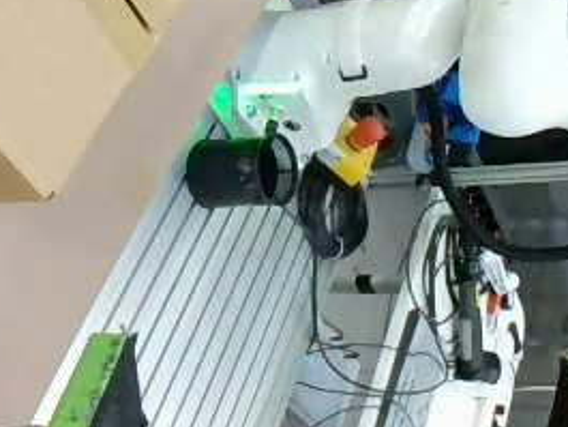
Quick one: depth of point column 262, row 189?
Along the camera's viewing axis, point column 262, row 189 is 0.840 m out.

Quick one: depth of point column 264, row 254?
Along the camera's viewing axis, point column 264, row 254 is 1.005 m out.

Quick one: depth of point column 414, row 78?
Along the camera's viewing axis, point column 414, row 78 is 0.860 m out.

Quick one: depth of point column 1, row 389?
Along the camera's viewing axis, point column 1, row 389 is 0.477 m out.

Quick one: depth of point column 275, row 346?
Along the camera's viewing axis, point column 275, row 346 is 1.018 m out.

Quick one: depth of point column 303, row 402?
Along the camera's viewing axis, point column 303, row 402 is 1.110 m out.

